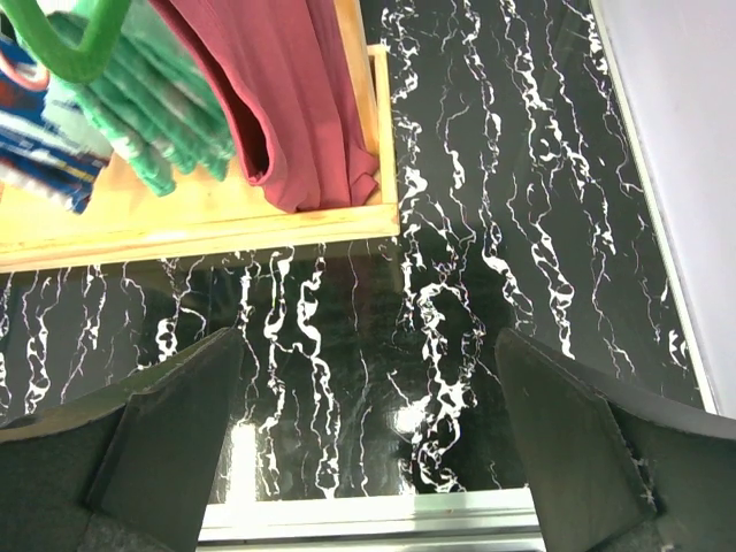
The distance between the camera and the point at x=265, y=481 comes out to 462 millimeters.
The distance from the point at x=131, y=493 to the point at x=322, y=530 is 413 millimeters.
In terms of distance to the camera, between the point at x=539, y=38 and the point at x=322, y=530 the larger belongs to the point at x=539, y=38.
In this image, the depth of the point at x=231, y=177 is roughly 569 millimeters.
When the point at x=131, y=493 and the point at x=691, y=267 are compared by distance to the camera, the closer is the point at x=131, y=493.
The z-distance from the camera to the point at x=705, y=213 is 442 millimeters.
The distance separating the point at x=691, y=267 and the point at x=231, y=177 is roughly 536 millimeters.
